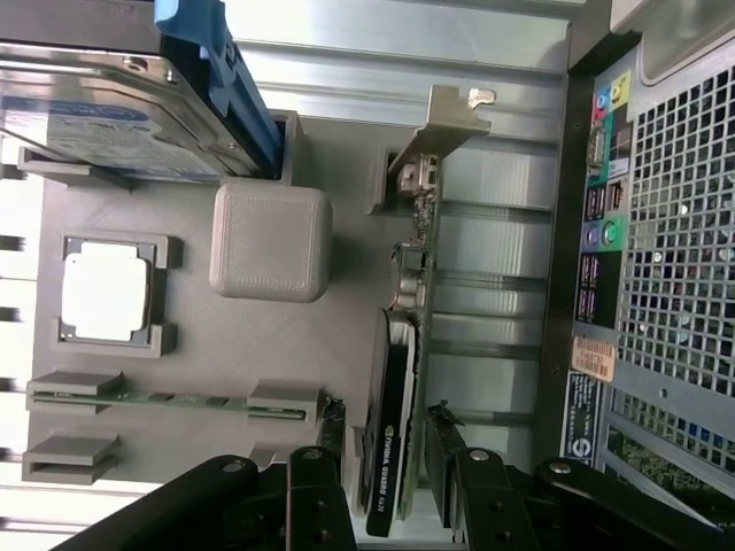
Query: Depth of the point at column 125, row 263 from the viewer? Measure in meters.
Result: Roughly 0.232 m
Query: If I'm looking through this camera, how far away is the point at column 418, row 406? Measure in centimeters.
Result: Roughly 18.9 cm
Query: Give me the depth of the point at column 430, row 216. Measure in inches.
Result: Roughly 7.1 in
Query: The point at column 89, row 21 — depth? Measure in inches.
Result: Roughly 3.9 in
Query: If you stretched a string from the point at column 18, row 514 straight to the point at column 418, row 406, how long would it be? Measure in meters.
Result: Roughly 0.246 m
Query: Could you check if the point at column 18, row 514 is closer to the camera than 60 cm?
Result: Yep
